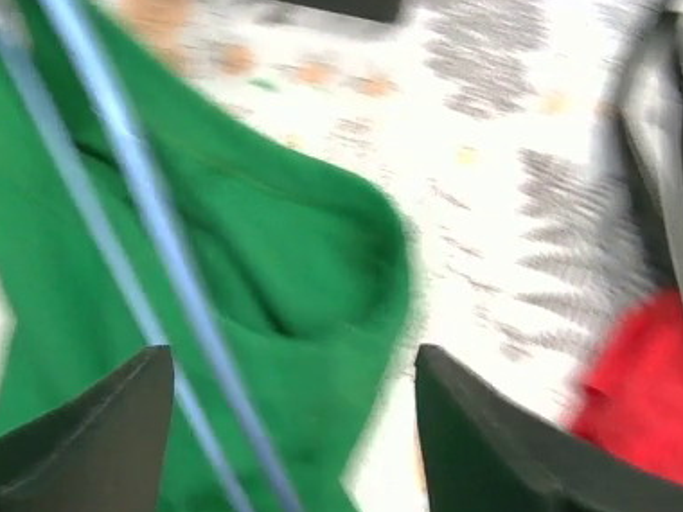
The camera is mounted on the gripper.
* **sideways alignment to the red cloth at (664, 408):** Right: 15.5cm.
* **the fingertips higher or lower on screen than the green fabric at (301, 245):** Lower.
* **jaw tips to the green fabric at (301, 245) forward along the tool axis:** 11.6cm.
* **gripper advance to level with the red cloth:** 6.6cm.
